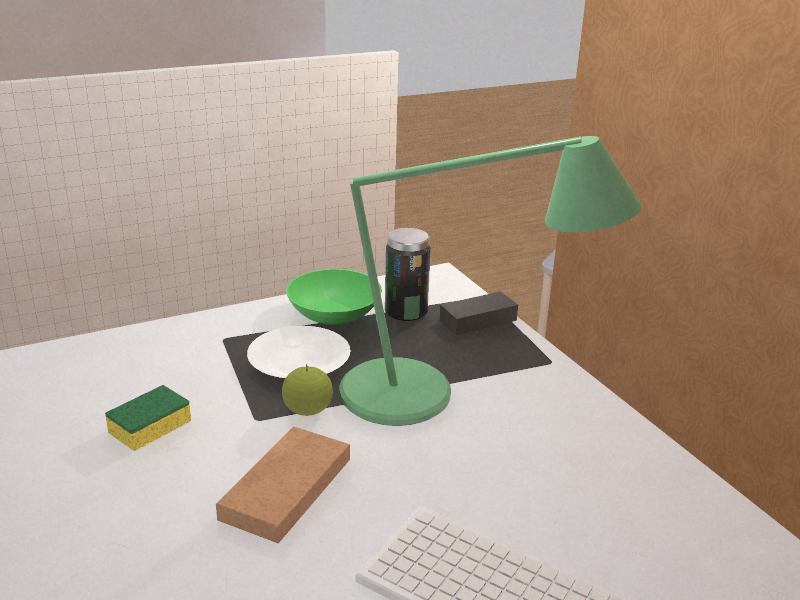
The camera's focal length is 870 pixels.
1. In terms of depth, which comes first from the camera: the jar seen at (407,274) or the sponge seen at (148,417)?
the sponge
2. What's the distance to the box seen at (283,484) from the camera position?
1.0m
3. how far is the jar seen at (407,274) from the sponge seen at (148,417) in real life
0.5m
4. Depth check: which is nearer the camera, pixel (125,414) or pixel (409,318)?
pixel (125,414)
5. Please identify which of pixel (422,202) and the plate seen at (298,350) is nearest the camera.
the plate seen at (298,350)
6. I'm trying to tell which is farther from the camera, pixel (162,405) or pixel (330,320).
pixel (330,320)
7. Work out how far pixel (72,118) is from the camera's viewpoint.
1.5m
